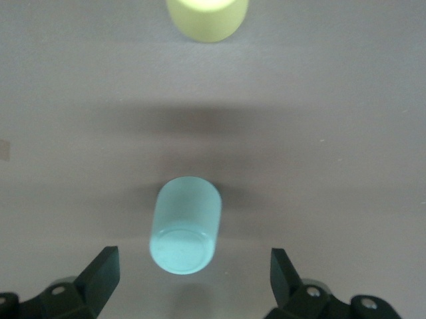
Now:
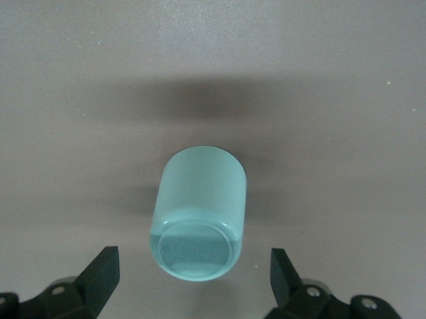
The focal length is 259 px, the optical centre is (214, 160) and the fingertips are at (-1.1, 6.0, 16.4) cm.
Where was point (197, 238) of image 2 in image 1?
[184, 242]
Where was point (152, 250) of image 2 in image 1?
[151, 251]
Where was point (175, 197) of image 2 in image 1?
[169, 212]
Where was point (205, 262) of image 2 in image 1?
[188, 261]
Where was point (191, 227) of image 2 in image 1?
[180, 235]
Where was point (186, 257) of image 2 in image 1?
[175, 256]
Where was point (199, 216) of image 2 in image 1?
[186, 227]
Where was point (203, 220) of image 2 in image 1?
[189, 230]
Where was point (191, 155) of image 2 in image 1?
[182, 182]
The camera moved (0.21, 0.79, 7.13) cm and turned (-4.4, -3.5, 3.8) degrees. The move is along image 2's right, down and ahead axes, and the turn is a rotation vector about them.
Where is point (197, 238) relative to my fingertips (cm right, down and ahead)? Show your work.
Match in image 1: (184, 242)
Lens distortion: small
Corrected for the turn = (184, 242) rotated by (4.4, 3.5, -3.8) degrees = (205, 222)
Parallax in y = 222 - 238 = -16 px
Pixels from centre = 222 - 160 = 62 px
Depth = (focal length × move down - pixels from centre × move ahead) / parallax = (259 × 0.79 - 62 × 7.13) / (-16) = (204.61 - 442.06) / (-16) = -237.45 / (-16) = 14.8 cm
Right of the camera = (x - centre x) × depth / focal length = (197 - 214) × 14.8 / 259 = -1.0 cm
Down from the camera = (y - centre y) × depth / focal length = (238 - 160) × 14.8 / 259 = 4.5 cm
From the fingertips = (right, down, depth) - fingertips = (-1.0, 4.5, 14.8) - (-1.1, 6.0, 16.4) = (0.1, -1.5, -1.6) cm
Is that point where the fingertips would close? maybe
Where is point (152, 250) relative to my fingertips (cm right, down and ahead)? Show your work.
Match in image 1: (151, 251)
Lens distortion: small
Corrected for the turn = (151, 251) rotated by (4.4, 3.5, -3.8) degrees = (174, 232)
Parallax in x = 174 - 152 = 22 px
Pixels from centre = 174 - 214 = -40 px
Depth = (focal length × move right - pixels from centre × move ahead) / parallax = (259 × 0.21 - (-40) × 7.13) / 22 = (54.39 - (-285.2)) / 22 = 339.59 / 22 = 15.4 cm
Right of the camera = (x - centre x) × depth / focal length = (152 - 214) × 15.4 / 259 = -3.7 cm
Down from the camera = (y - centre y) × depth / focal length = (250 - 160) × 15.4 / 259 = 5.4 cm
From the fingertips = (right, down, depth) - fingertips = (-3.7, 5.4, 15.4) - (-1.1, 6.0, 16.4) = (-2.6, -0.6, -1.0) cm
Is that point where the fingertips would close? maybe
